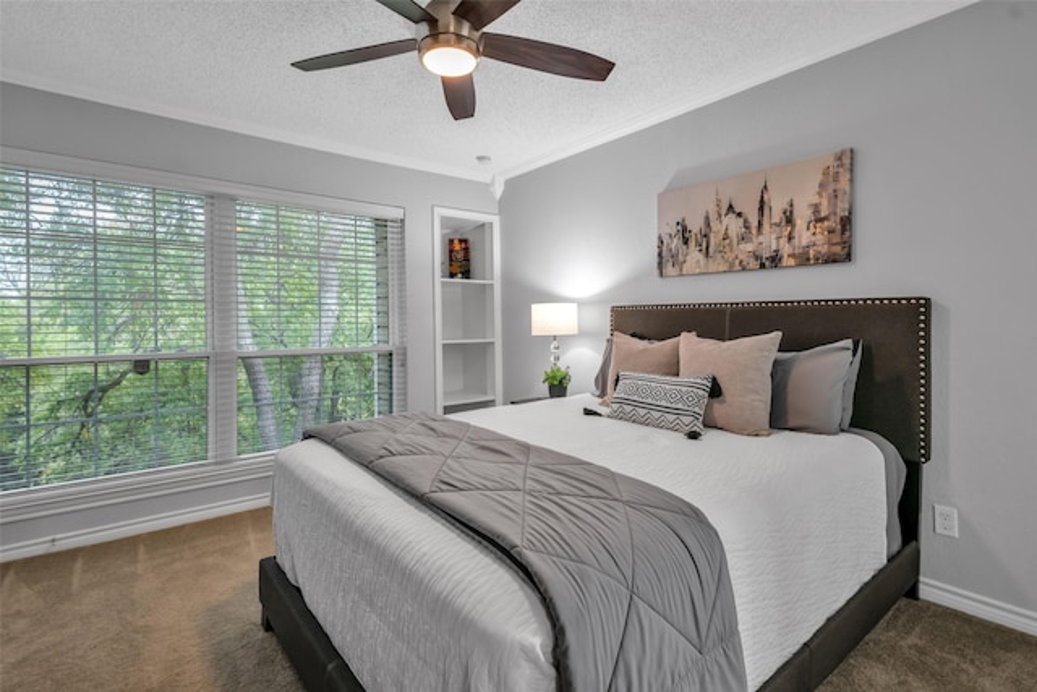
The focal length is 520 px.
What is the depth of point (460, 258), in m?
4.715
